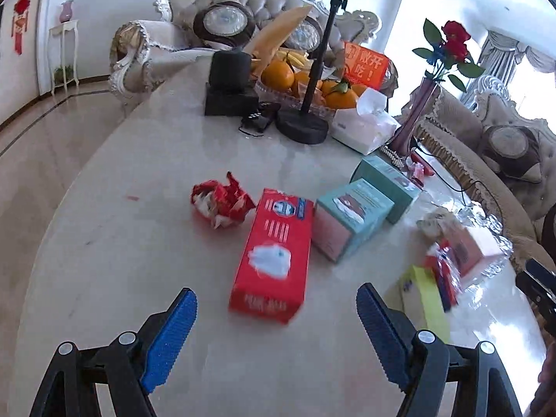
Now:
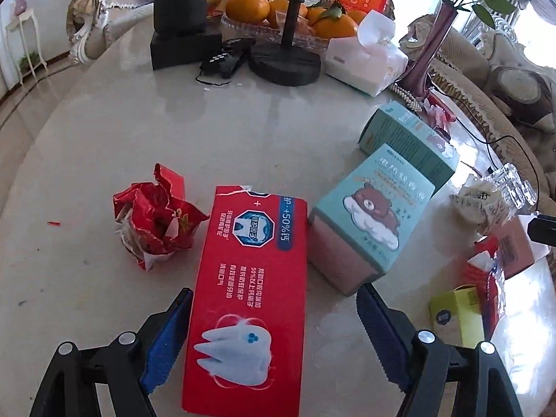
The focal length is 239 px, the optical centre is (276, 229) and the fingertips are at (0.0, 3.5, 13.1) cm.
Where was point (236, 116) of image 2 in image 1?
[267, 158]
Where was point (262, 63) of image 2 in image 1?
[286, 124]
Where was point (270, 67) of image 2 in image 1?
[291, 127]
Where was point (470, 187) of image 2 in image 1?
[430, 212]
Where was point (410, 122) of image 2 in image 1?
[384, 168]
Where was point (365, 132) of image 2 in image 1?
[353, 176]
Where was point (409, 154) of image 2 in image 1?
[380, 186]
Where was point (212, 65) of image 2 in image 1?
[250, 121]
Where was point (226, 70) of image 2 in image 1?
[261, 126]
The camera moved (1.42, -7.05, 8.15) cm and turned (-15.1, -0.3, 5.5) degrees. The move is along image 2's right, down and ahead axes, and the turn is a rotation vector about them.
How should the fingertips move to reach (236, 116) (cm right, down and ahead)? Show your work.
In image 1: (267, 158)
Lens distortion: too large to triangulate
Depth by eye ≈ 20.1 cm
Right of the camera ≈ -3.7 cm
Down from the camera ≈ -10.5 cm
Offset = (right, down, depth) - fingertips = (-3.7, -10.5, 20.1) - (0.0, 3.5, 13.1) = (-3.7, -14.0, 7.0) cm
Is that point where the fingertips would close? no
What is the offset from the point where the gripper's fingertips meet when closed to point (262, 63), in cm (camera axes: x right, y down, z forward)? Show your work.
In image 1: (286, 124)
Lens distortion: too large to triangulate
Depth by eye ≈ 23.2 cm
Right of the camera ≈ -1.6 cm
Down from the camera ≈ -19.6 cm
Offset = (right, down, depth) - fingertips = (-1.6, -19.6, 23.2) - (0.0, 3.5, 13.1) = (-1.6, -23.1, 10.1) cm
Is that point where the fingertips would close? no
